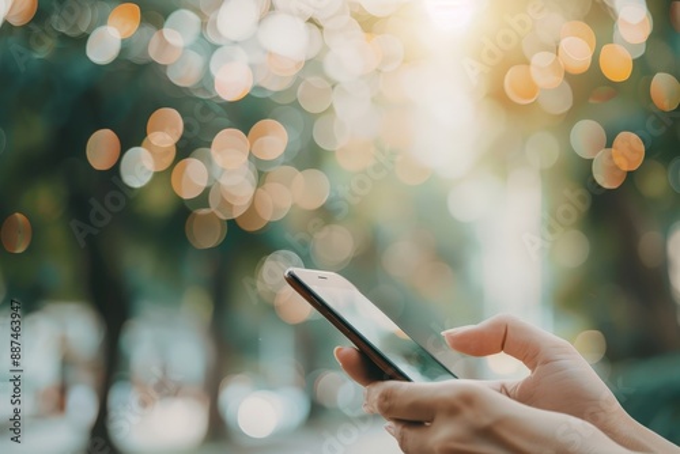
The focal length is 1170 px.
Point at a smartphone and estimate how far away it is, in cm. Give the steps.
Position in the image: (367, 326)
Edges: (289, 268), (442, 379)
Apparent span = sqrt((442 - 289)**2 + (379 - 268)**2) = 189 px
Physical span ~ 10.0 cm
Depth = focal length * physical span / apparent span = 1170 * 10.0 / 189 = 61.9 cm
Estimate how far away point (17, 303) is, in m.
0.874
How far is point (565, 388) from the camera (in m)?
0.632
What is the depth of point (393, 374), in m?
0.589
